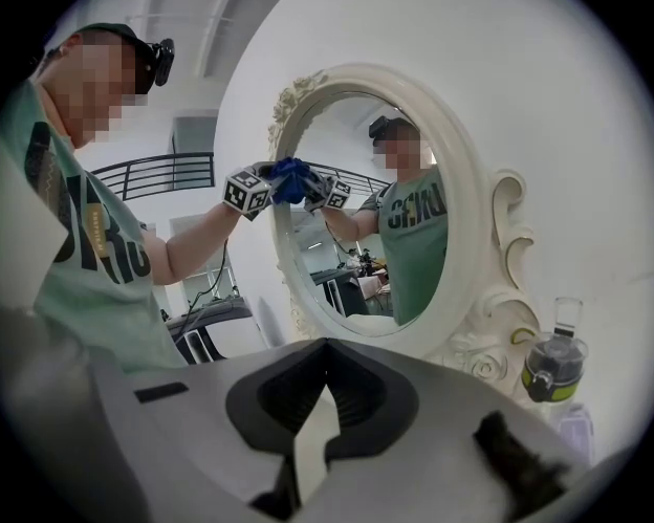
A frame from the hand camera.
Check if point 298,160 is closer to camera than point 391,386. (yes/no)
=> no
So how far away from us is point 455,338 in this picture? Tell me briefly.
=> 17.3 centimetres, roughly.
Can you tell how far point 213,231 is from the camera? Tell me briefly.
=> Close to 34.9 centimetres.
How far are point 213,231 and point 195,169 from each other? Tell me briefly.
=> 322.6 centimetres
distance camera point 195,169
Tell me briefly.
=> About 215.4 centimetres from the camera.
